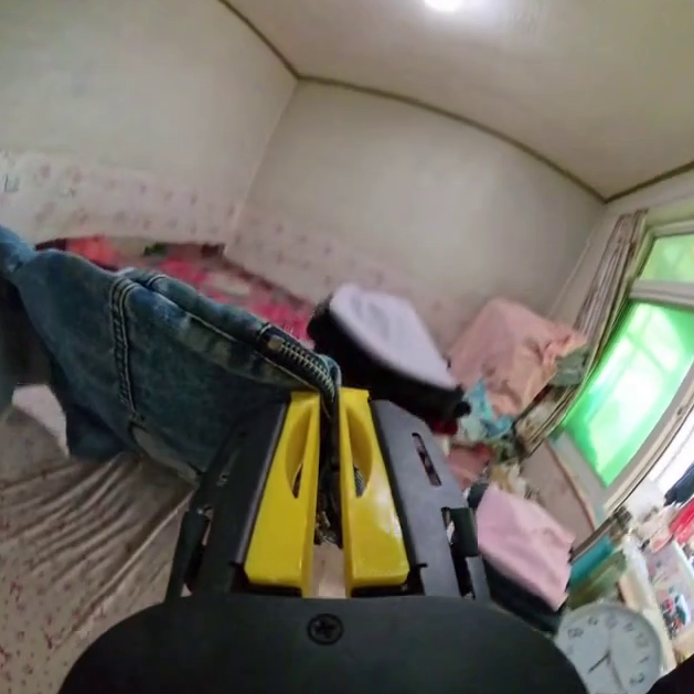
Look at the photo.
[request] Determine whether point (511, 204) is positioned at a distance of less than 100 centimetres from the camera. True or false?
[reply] False
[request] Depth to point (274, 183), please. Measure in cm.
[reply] 282 centimetres
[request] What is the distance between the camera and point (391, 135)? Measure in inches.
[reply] 99 inches
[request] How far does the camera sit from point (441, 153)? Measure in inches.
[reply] 96 inches
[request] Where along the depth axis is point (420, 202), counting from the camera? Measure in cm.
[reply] 256 centimetres
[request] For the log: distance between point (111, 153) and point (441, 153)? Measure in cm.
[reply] 254 centimetres
